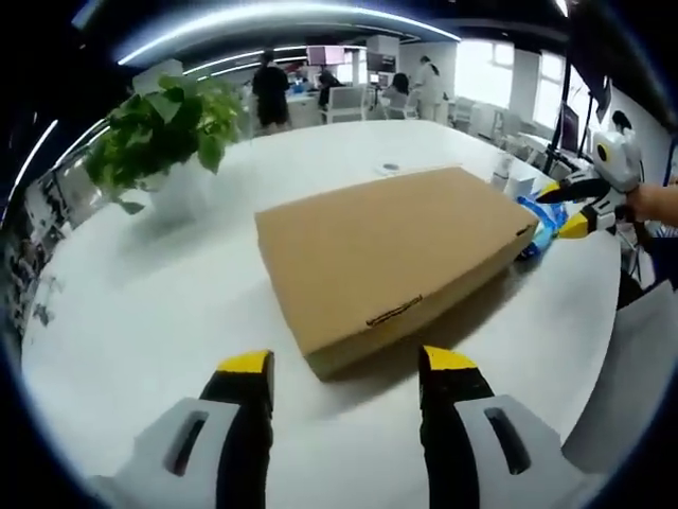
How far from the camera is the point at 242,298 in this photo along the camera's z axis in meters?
0.244

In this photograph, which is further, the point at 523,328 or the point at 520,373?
the point at 523,328

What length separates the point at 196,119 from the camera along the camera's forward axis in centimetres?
27.0

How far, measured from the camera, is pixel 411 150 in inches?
24.45

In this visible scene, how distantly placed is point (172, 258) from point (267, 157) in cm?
42.9

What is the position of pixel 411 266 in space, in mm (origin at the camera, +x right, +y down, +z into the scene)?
(45, 10, 153)

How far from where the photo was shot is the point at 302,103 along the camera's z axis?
7.920 ft

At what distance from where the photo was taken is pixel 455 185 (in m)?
0.245

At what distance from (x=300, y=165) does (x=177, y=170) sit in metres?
0.308

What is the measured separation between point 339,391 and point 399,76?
3.740 metres

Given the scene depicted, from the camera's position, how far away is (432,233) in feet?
0.583

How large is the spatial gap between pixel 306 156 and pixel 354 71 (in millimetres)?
5399

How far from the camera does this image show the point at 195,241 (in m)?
0.327

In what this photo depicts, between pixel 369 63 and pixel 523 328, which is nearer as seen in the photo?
pixel 523 328

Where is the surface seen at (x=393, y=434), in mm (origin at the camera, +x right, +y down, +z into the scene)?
(39, 151, 139)

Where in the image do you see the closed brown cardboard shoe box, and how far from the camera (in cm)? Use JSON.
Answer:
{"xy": [391, 255], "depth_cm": 16.1}

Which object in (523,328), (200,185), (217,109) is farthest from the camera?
(200,185)

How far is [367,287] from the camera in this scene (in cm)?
14.2

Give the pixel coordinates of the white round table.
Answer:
(148, 309)
